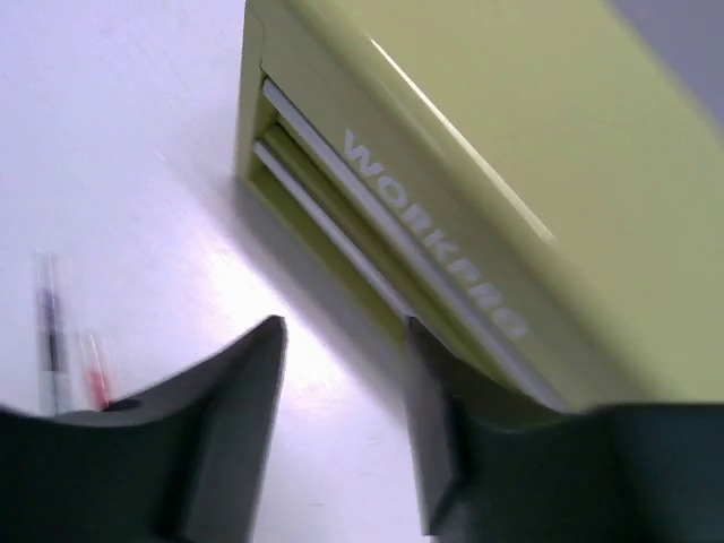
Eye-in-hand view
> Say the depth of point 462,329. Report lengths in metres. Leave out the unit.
0.278
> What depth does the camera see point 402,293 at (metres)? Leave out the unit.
0.293
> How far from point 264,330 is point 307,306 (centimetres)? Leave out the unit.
22.3
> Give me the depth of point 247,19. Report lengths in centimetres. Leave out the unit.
20.6
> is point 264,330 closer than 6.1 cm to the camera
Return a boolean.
False
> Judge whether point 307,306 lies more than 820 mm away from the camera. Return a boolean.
False
